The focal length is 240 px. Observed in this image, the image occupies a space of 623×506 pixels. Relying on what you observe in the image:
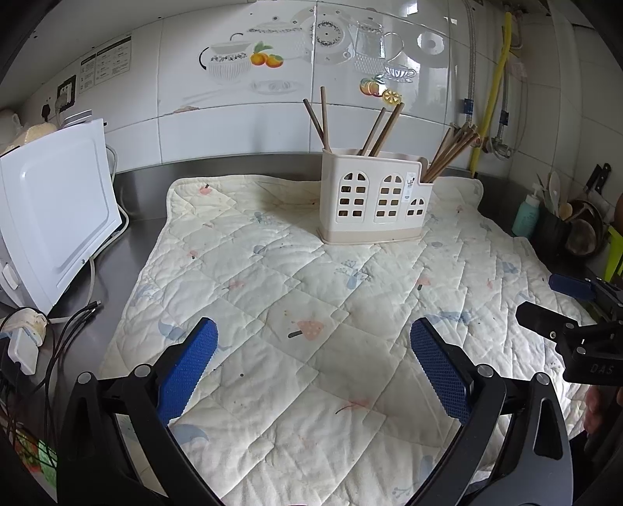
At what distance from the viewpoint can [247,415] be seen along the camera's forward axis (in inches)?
6.07

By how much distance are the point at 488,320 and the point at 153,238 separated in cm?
57.3

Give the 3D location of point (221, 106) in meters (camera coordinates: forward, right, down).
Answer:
(0.392, -0.187, -0.294)

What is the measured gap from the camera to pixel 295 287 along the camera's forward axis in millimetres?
289

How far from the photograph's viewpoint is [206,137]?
1.376ft

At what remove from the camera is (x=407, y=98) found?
1.410 ft

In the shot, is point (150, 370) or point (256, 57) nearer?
point (150, 370)

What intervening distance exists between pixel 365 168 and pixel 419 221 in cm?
15.7

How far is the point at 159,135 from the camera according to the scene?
15.38 inches

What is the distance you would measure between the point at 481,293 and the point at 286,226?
34.2 cm

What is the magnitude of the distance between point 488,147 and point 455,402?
27.81 inches

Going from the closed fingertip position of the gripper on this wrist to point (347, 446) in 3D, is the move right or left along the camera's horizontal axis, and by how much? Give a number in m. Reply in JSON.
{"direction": "right", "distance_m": 0.025}

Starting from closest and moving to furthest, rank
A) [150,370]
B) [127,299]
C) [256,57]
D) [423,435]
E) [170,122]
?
[150,370] < [423,435] < [127,299] < [256,57] < [170,122]

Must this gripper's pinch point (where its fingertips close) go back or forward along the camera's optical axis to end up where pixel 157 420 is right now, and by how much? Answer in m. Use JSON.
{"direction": "back", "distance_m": 0.088}

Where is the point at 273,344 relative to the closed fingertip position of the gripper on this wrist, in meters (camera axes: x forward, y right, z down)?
(0.087, -0.040, 0.055)

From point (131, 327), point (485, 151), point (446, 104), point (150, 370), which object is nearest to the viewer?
point (150, 370)

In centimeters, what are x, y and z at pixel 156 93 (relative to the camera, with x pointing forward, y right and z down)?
(33.6, -33.0, -33.1)

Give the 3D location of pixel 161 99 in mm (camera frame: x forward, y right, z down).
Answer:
(347, -317, -318)

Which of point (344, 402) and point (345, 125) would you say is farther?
point (345, 125)

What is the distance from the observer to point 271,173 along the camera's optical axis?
0.464 m

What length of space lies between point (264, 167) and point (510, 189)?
28.77 inches

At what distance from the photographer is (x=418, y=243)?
15.60 inches

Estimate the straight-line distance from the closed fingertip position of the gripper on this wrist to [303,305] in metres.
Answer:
0.137

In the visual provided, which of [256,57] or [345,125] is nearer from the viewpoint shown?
[256,57]

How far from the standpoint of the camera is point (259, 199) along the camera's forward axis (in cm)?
47.0

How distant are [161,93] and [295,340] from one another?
1.727 feet

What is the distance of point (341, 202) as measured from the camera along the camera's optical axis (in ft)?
1.143
